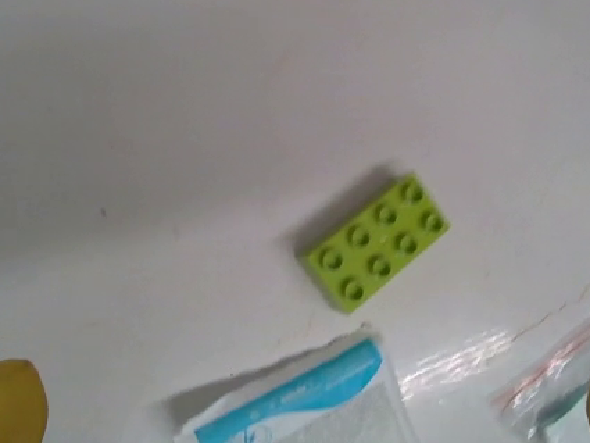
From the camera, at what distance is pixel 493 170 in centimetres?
27.9

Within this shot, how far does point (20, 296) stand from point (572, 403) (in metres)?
0.27

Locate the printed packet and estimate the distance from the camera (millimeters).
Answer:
(301,435), 240 millimeters

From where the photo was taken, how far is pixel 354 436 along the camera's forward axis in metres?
0.25

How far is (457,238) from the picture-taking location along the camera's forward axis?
0.27 m

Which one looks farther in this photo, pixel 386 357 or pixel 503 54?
pixel 503 54

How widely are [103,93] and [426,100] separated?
153 millimetres

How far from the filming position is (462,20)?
278mm

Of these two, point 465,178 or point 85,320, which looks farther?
point 465,178

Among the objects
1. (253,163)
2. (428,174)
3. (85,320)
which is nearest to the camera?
(85,320)

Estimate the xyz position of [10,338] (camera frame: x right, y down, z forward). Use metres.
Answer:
(-0.112, 0.045, 0.219)

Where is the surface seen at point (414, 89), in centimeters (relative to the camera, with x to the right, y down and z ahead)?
(6.0, -6.6, 26.8)

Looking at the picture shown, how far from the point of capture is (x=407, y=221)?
243 millimetres

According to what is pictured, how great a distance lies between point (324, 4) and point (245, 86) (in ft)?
0.19

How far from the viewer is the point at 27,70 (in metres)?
0.22

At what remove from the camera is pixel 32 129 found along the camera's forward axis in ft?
0.73

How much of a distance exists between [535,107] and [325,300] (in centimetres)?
15.5

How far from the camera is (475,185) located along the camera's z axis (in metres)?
0.28
